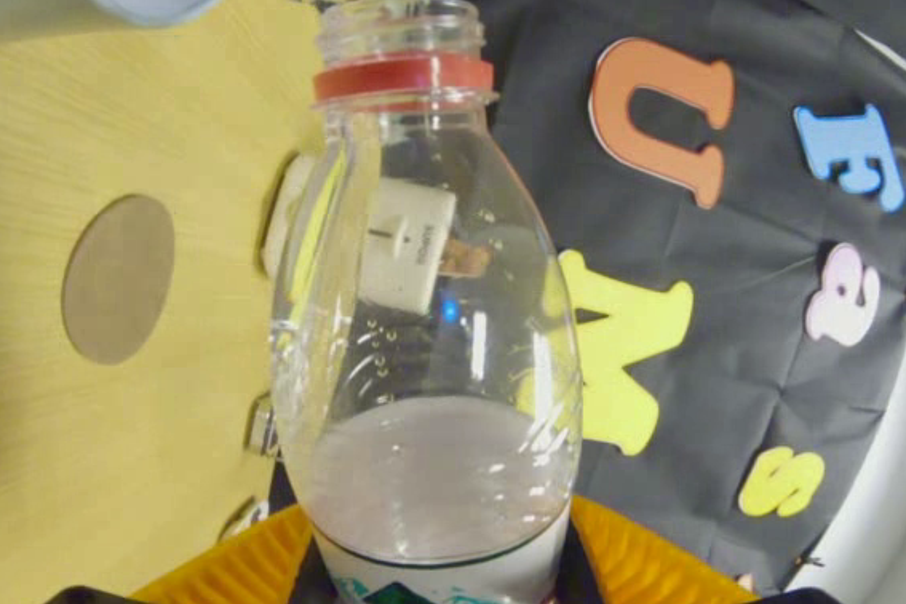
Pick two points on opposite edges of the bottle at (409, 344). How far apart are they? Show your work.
Real size ≈ 5.7 cm
Edge pixels: (272, 349), (576, 340)
Size in pixels = sqrt((576 - 272)^2 + (349 - 340)^2) = 304 px
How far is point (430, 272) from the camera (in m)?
0.084
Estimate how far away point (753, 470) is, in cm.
92.7
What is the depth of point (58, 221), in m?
0.195
